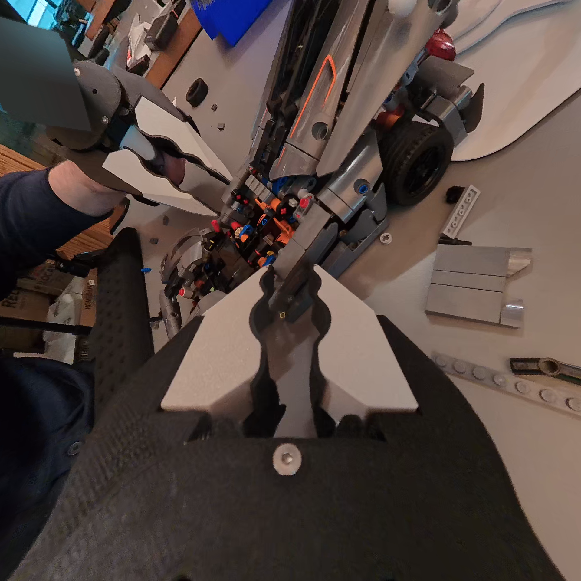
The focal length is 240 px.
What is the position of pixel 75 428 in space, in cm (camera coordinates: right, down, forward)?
(-25.0, 16.0, 28.3)

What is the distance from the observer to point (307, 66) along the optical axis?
124 mm

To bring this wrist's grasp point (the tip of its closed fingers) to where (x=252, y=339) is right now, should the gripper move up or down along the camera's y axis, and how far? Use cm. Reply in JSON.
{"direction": "down", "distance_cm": 3.1}

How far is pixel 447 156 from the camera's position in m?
0.144

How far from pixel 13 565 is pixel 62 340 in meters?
2.258

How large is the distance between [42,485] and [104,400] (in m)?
0.097

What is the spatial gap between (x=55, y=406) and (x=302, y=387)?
332 mm

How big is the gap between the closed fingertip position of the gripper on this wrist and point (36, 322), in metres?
0.943

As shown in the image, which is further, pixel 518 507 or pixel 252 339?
pixel 252 339

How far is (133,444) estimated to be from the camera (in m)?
0.055

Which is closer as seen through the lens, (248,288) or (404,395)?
(404,395)

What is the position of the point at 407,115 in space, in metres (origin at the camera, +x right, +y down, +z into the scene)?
(0.067, -0.100, 0.139)

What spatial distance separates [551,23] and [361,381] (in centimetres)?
24.3

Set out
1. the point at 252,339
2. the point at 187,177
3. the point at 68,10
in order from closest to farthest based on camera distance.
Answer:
the point at 252,339
the point at 187,177
the point at 68,10

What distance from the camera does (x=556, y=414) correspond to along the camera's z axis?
105 millimetres

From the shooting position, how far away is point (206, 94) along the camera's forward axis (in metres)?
0.412

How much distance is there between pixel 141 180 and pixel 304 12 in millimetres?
168

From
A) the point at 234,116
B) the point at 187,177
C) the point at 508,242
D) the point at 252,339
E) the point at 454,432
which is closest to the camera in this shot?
the point at 454,432

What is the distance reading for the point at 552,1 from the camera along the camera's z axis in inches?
5.67

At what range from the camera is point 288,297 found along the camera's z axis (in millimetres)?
168

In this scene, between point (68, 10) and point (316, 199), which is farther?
point (68, 10)

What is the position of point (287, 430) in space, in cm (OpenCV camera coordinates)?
(-0.2, 9.8, 17.0)

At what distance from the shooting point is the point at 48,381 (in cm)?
31.9

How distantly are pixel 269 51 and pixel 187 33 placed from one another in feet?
1.123

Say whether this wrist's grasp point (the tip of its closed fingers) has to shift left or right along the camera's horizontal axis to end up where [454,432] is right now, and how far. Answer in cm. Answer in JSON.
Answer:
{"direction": "right", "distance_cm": 3.8}

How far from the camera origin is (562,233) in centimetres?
12.0

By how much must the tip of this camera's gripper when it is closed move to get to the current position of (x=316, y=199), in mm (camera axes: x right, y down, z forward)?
(15, -39, -10)
